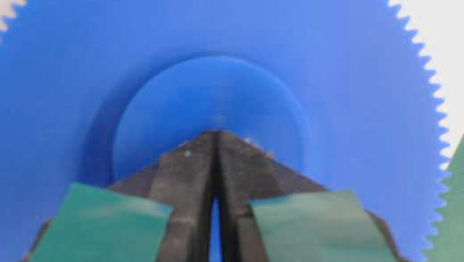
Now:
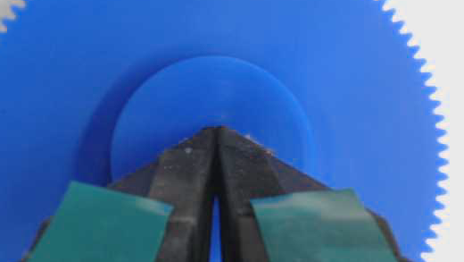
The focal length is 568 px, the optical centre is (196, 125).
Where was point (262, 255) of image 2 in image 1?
on the gripper
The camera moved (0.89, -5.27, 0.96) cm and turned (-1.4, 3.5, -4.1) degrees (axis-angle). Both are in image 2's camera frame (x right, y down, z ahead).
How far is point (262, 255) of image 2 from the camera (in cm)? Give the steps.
Same point in image 1: it moves with the camera, so can't triangulate
Depth ≈ 7.6 cm
